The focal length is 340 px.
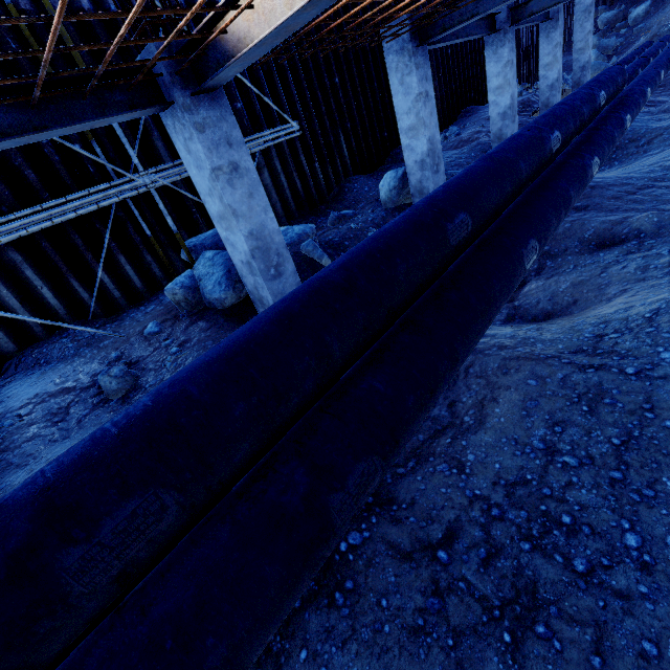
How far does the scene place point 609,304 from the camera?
189 inches

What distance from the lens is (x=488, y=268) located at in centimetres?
326

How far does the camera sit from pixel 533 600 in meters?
2.05

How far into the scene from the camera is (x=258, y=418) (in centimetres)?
181

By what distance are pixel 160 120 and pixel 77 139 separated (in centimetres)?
179

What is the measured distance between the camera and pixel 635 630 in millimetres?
1845

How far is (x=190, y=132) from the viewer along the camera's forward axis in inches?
153

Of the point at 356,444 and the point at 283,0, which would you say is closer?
the point at 356,444

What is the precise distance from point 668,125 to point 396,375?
15505mm

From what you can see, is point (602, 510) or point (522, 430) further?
point (522, 430)

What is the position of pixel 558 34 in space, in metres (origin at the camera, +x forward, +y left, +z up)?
(11.89, -7.93, 10.68)

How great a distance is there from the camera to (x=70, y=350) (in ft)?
20.2

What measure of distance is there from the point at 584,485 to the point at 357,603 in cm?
183

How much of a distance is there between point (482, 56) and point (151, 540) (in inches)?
919

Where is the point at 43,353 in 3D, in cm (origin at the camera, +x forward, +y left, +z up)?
(623, 543, -34)

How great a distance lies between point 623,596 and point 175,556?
8.36 ft

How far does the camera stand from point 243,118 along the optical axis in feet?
28.7

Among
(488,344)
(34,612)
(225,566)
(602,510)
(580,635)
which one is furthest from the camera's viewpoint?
(488,344)

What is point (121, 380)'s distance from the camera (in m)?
4.93

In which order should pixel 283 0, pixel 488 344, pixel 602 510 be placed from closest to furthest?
pixel 602 510
pixel 283 0
pixel 488 344

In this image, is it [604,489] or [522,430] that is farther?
[522,430]

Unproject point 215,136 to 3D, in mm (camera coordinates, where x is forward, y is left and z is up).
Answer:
(4004, 1433, 2371)

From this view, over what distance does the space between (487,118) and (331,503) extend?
18.0 m
